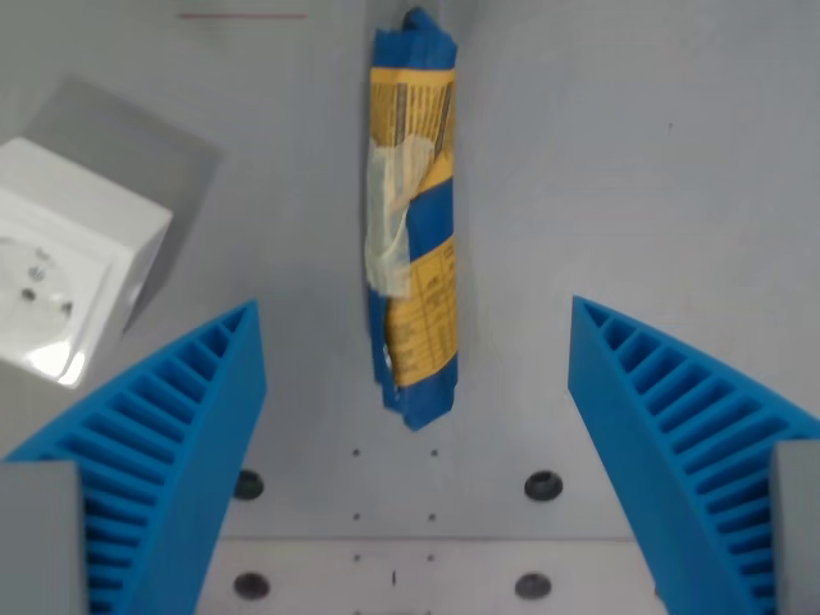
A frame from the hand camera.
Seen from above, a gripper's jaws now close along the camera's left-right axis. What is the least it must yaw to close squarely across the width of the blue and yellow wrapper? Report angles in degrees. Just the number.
1
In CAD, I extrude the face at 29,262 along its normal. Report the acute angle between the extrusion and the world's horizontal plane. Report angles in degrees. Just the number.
75
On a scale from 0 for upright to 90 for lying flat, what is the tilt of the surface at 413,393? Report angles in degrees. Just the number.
67
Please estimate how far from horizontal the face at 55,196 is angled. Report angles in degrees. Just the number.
88
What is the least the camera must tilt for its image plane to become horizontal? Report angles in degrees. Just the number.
24
